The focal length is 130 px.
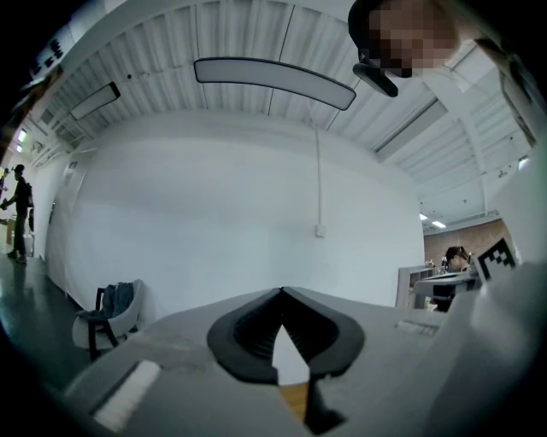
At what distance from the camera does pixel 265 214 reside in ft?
3.023

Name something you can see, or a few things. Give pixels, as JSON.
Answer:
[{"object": "chair", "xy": [122, 321]}]

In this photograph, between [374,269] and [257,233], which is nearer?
[257,233]

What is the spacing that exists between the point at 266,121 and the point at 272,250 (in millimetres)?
1261

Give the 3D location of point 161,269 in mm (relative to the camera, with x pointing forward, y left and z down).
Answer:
(688, 808, 337)

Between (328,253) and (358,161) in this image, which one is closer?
(328,253)

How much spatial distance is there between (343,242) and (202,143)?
1.489 m

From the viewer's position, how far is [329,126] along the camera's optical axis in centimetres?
121.2

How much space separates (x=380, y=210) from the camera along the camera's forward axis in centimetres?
118.5

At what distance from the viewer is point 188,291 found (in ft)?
2.302

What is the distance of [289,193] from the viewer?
0.997m

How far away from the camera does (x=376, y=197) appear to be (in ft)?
3.969

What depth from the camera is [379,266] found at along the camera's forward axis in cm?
103.4

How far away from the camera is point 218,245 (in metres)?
0.812

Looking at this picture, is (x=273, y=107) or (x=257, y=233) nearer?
(x=257, y=233)

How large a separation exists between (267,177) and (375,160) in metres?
1.491

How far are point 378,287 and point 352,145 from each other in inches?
63.56

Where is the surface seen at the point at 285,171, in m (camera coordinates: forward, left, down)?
(1.034, -0.064, -0.417)
